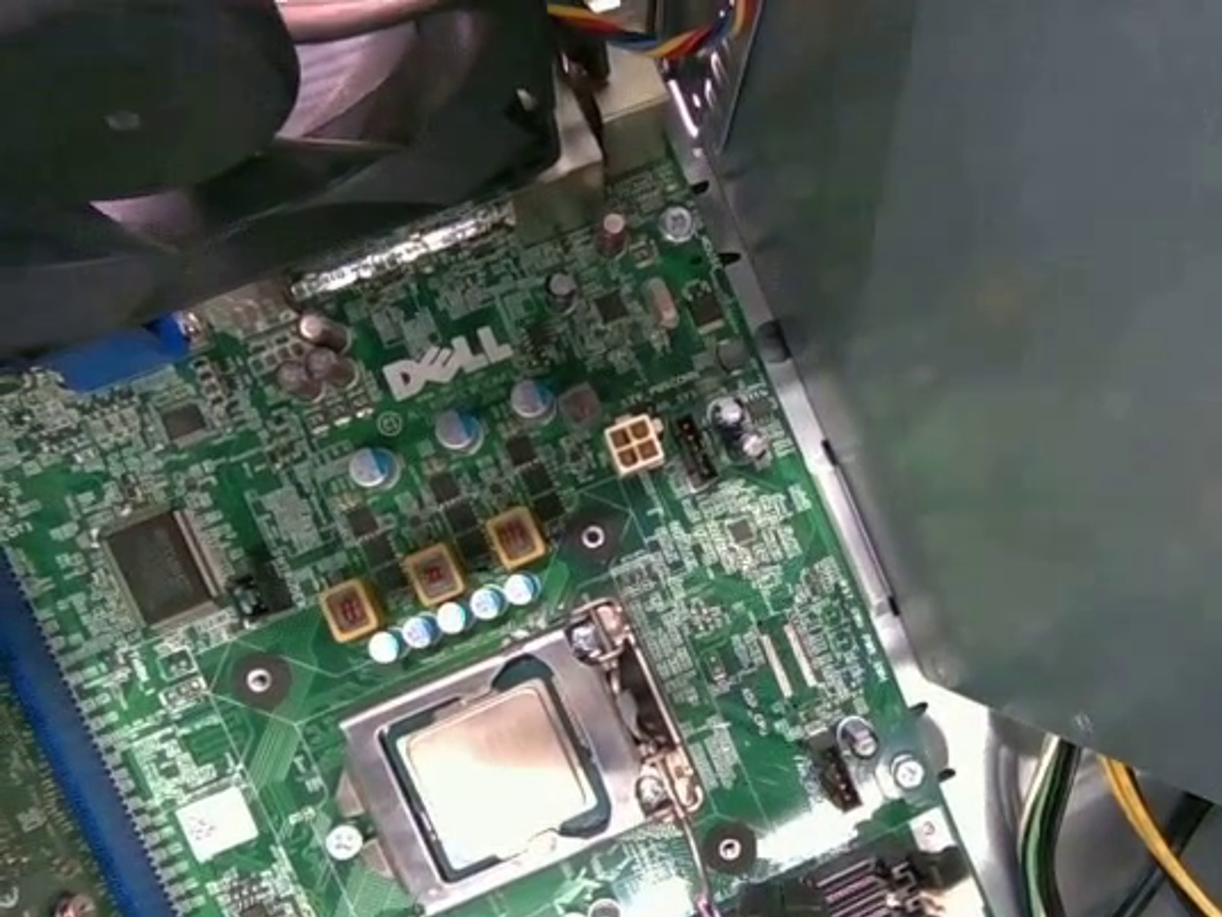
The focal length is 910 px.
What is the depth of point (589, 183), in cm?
17.9
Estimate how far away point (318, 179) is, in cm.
13.2
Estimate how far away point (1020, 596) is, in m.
0.146
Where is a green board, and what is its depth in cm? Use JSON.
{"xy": [726, 571], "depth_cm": 20.1}
